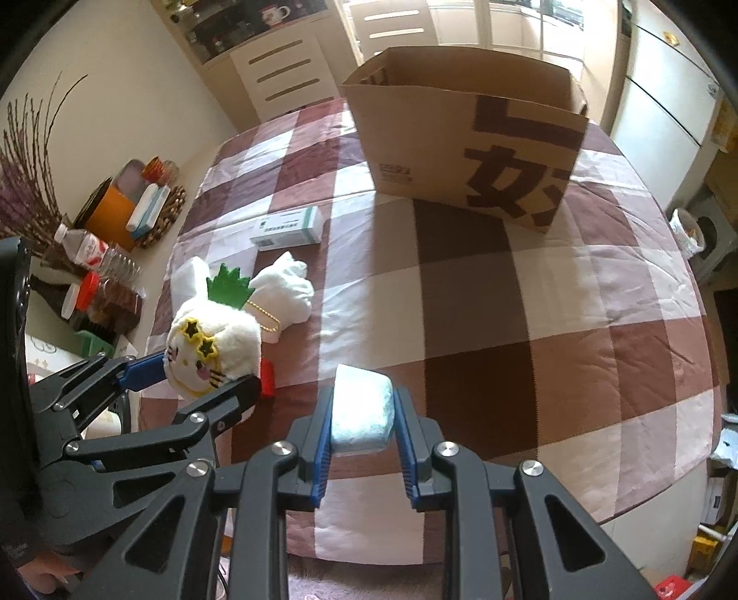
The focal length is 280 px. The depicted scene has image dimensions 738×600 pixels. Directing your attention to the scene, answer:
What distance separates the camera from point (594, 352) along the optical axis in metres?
0.217

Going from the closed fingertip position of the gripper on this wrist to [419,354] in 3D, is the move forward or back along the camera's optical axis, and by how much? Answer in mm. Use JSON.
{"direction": "forward", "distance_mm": 138}

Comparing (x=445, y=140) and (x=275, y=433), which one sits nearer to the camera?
(x=445, y=140)

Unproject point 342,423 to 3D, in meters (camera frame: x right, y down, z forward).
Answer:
(-0.007, 0.038, 0.099)

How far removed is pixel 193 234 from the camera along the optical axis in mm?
434

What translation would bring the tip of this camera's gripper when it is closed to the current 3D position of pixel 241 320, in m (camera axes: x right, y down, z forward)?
(-0.063, -0.036, 0.007)

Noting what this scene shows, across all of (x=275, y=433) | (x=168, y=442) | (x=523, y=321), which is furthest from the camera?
(x=275, y=433)

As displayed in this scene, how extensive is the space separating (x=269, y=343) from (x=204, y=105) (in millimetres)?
1272

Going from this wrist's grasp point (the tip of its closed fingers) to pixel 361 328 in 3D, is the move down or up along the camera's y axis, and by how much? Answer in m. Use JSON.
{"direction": "up", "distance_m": 0.028}

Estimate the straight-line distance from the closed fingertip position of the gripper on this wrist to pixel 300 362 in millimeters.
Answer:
179

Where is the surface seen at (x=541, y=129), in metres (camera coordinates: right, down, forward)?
(0.145, -0.154, 0.157)

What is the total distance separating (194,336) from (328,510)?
0.213 m

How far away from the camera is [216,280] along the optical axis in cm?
15.1

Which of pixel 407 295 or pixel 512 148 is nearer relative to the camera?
pixel 512 148

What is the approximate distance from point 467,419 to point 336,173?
0.372 meters

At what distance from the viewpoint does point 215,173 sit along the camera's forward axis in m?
0.500

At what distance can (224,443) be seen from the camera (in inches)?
11.11

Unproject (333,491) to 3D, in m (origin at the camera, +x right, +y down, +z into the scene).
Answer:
(-0.028, 0.167, 0.239)

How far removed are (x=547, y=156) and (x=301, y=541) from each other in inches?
17.22

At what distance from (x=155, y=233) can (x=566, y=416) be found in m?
0.737

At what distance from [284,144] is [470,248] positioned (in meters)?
0.416

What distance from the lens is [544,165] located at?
0.189 meters

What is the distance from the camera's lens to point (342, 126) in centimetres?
44.0

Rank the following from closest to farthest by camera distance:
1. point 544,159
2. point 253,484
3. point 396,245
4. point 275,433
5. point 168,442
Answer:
1. point 253,484
2. point 168,442
3. point 544,159
4. point 275,433
5. point 396,245

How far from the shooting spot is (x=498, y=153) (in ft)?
0.662

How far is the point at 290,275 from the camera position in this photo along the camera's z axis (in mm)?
297

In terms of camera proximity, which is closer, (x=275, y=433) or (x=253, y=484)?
(x=253, y=484)
